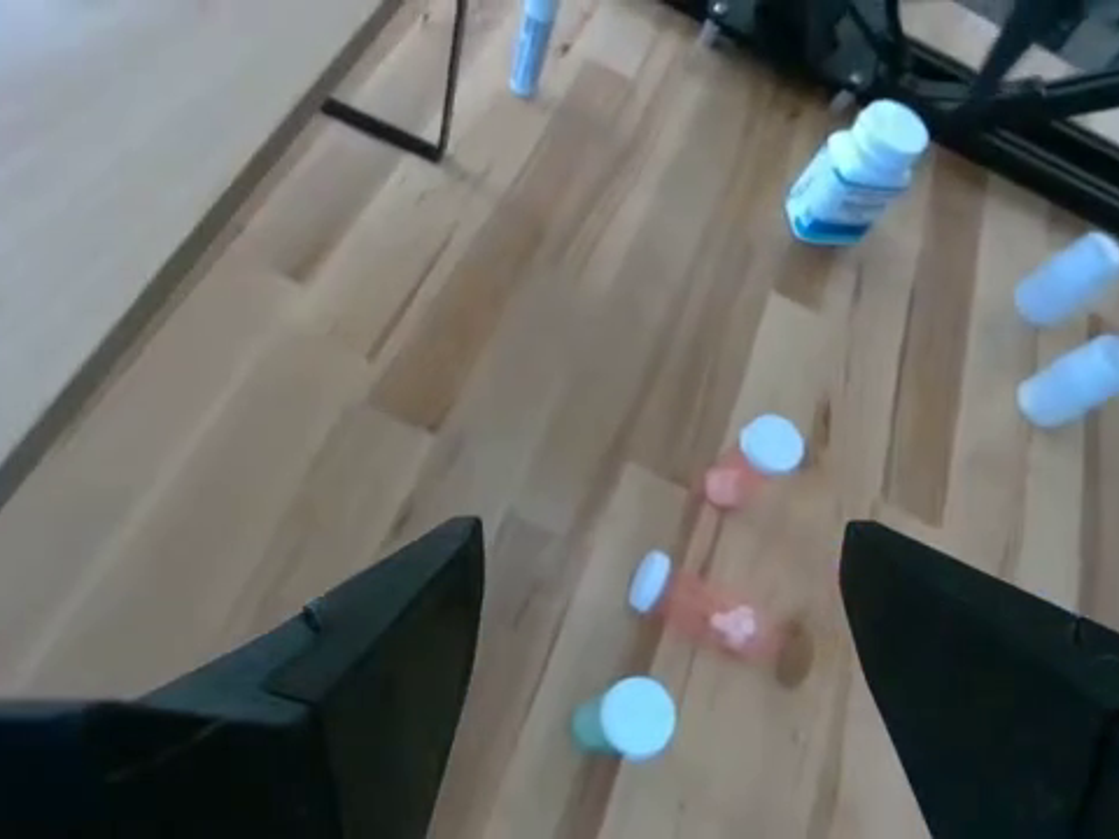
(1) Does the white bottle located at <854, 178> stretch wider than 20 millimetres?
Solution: yes
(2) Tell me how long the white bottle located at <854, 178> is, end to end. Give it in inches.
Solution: about 3.5 inches
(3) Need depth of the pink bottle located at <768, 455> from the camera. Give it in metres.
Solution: about 0.328 metres
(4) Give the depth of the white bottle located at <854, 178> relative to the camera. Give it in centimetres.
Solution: about 42.4 centimetres
